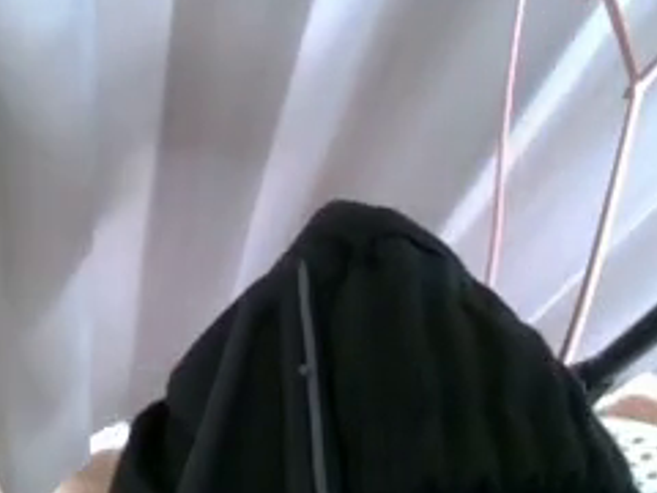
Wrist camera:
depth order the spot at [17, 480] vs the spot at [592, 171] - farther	spot at [17, 480]
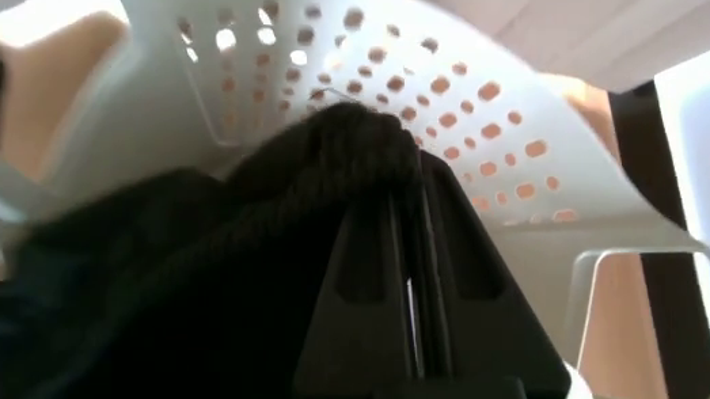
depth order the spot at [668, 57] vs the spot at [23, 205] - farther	spot at [668, 57]
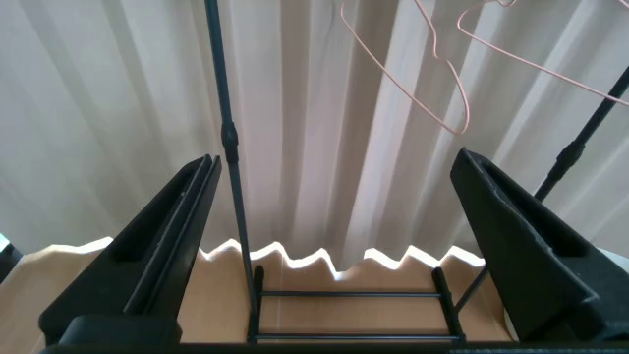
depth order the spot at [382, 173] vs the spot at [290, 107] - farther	spot at [382, 173]
